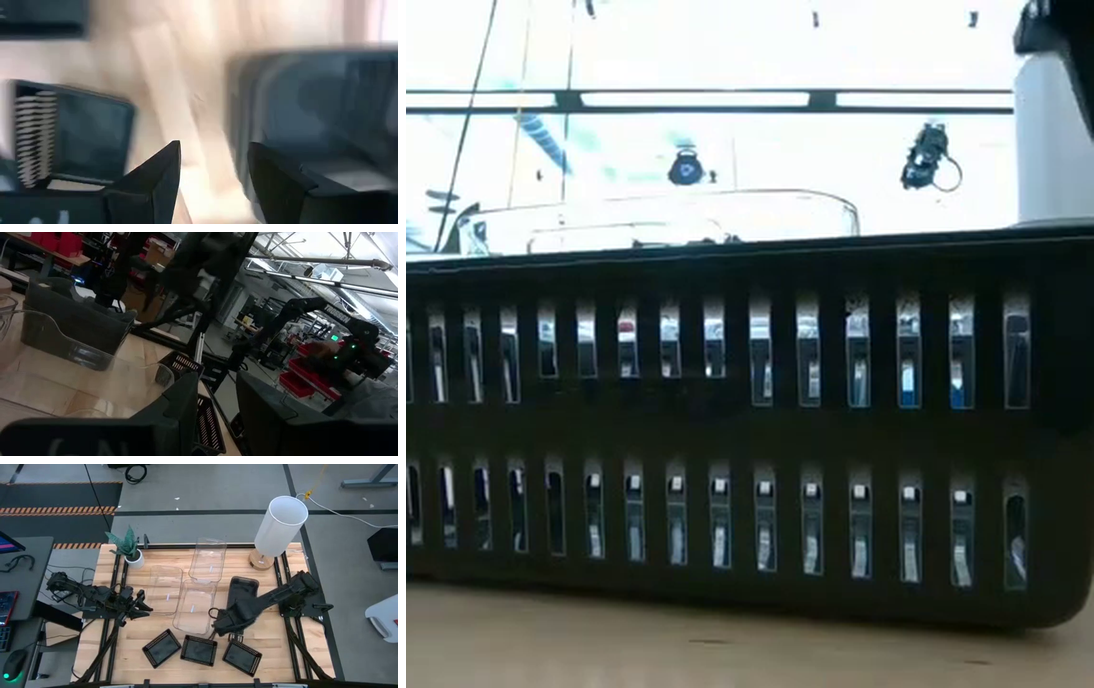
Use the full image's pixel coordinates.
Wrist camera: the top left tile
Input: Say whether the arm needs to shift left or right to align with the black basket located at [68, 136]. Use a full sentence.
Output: From the hand's current position, the black basket located at [68, 136] is to the left.
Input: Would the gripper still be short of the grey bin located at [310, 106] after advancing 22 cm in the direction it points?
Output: no
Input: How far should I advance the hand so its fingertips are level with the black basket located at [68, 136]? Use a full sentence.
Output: The forward offset of the black basket located at [68, 136] from the gripper's fingertips along the approach axis is 13.5 cm.
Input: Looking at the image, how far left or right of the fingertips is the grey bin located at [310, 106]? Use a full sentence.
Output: Compared with the fingertips, the grey bin located at [310, 106] sits off to the side by 14.9 cm right.
